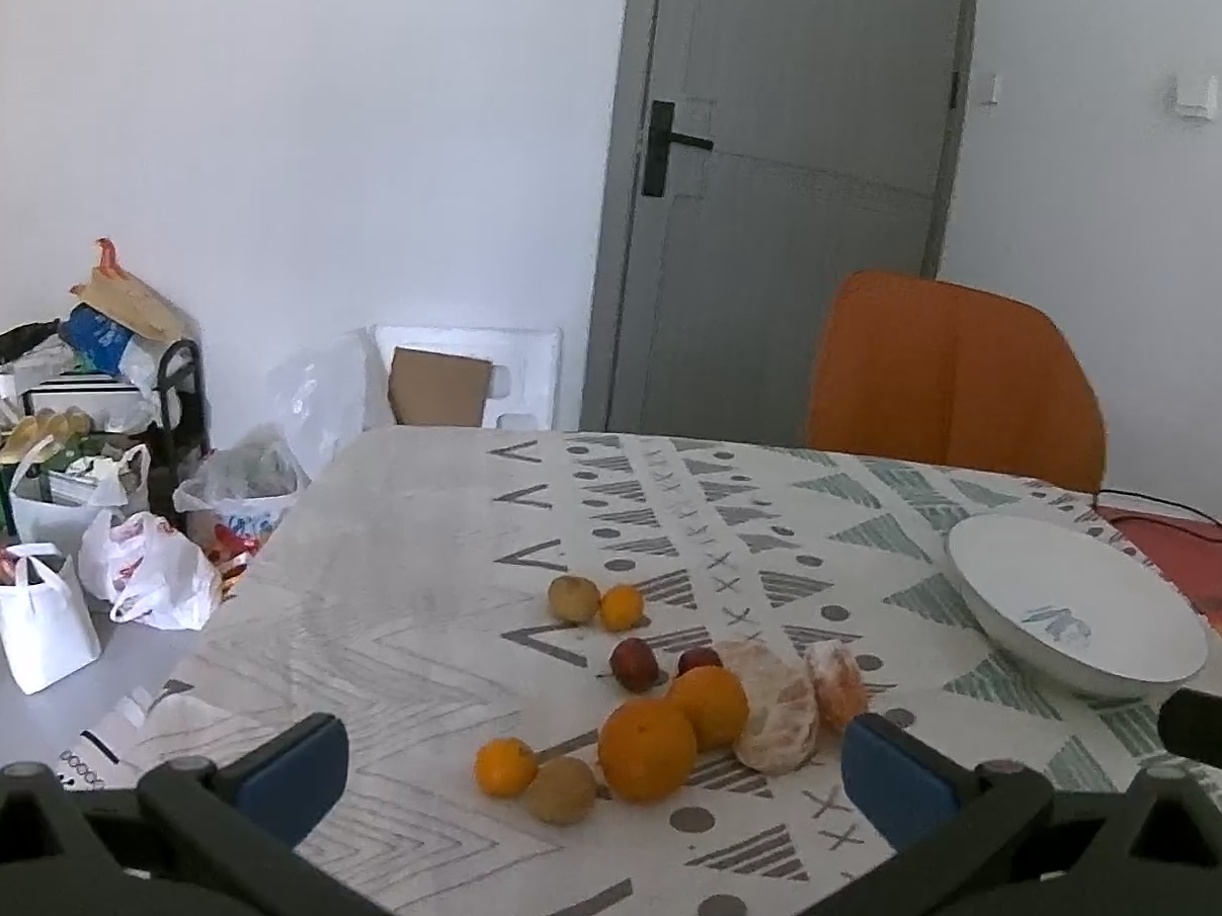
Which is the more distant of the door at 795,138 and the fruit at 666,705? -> the door
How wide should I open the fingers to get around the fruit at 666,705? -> 4.1 centimeters
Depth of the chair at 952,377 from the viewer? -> 93.9 centimeters
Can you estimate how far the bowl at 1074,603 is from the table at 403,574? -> 46.7 centimeters
